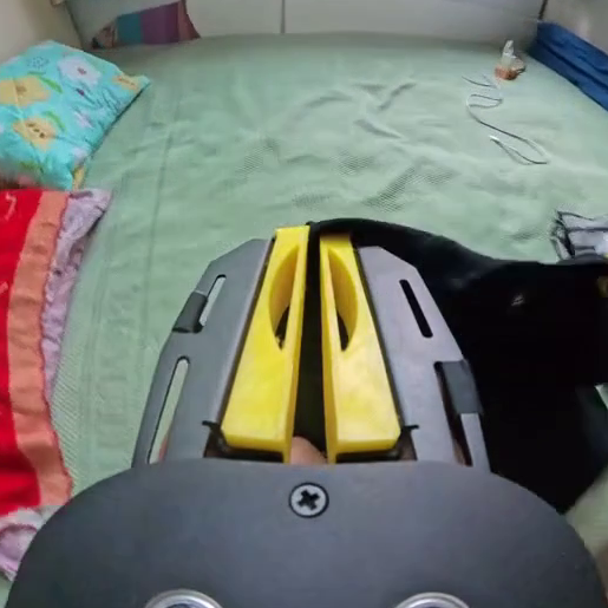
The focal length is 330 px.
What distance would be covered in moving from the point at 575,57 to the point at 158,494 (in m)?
1.96

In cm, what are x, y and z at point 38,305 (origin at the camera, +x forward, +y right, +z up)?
(41.3, -40.3, -1.8)

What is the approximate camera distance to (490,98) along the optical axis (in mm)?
851

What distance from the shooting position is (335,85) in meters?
0.83

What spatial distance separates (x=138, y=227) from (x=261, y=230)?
0.764ft

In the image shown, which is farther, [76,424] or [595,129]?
[595,129]

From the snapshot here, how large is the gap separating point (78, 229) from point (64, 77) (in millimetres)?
493

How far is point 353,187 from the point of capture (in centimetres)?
58.9

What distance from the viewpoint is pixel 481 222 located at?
1.796ft

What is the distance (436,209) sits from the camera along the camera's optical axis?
0.56 m

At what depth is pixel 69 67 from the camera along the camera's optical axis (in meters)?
0.60

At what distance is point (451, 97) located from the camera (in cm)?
83.7

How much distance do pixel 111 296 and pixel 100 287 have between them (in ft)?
0.10

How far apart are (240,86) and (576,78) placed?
1546 mm

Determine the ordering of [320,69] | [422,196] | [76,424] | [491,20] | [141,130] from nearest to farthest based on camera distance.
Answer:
[76,424]
[422,196]
[141,130]
[320,69]
[491,20]

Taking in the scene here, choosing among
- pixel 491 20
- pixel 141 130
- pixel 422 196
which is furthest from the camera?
pixel 491 20

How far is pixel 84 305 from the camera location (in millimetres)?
469

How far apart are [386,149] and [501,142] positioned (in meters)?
0.35

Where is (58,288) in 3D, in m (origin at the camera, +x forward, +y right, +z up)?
(0.450, -0.394, 0.010)

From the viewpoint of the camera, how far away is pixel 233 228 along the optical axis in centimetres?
54.9

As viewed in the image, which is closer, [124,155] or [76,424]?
[76,424]

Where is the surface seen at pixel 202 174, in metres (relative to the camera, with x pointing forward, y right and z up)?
(0.622, -0.210, 0.259)
